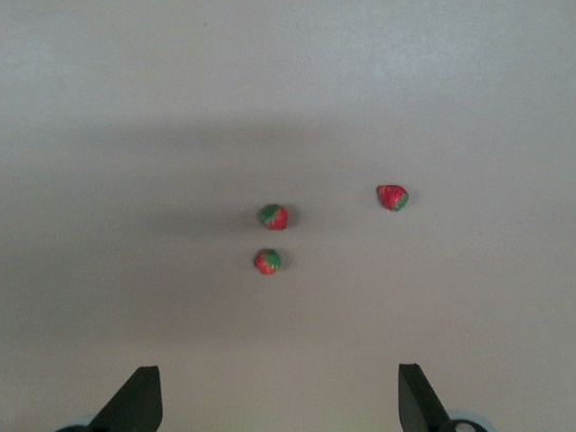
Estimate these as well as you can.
Of point (7, 396) and point (35, 152), the one sitting further away is point (7, 396).
The front-to-back separation from point (230, 137) back to point (229, 318) is 3.2 inches.
The image puts point (571, 325) at a depth of 21.2 inches.
Relative to the camera, point (336, 10) sits at a depth of 17.6 inches.
The straight-line distance between point (35, 152) and point (336, 10) is 16.2 inches.
